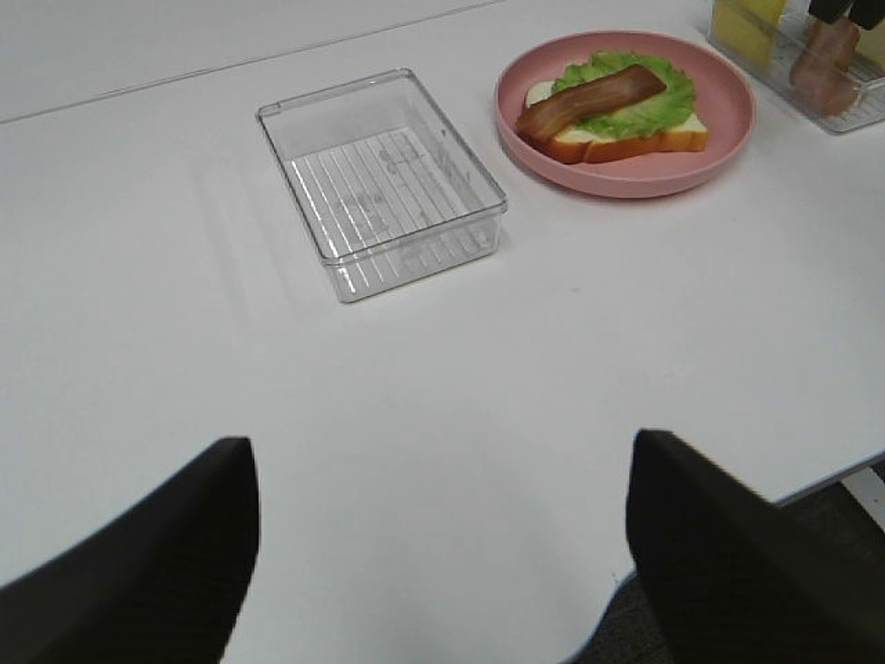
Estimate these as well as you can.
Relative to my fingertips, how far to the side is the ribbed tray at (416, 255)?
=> Left by 0.011 metres
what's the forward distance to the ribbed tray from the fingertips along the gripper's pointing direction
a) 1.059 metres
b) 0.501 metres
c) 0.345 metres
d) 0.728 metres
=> c
